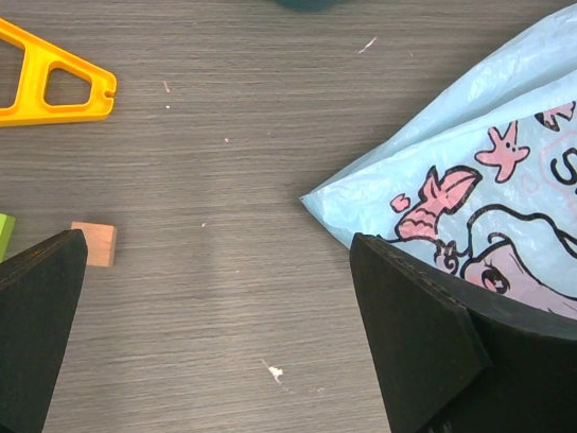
Q: How far is the bag @ (517, 187) from where the fingertips are? A rough figure will do.
A: 35 cm
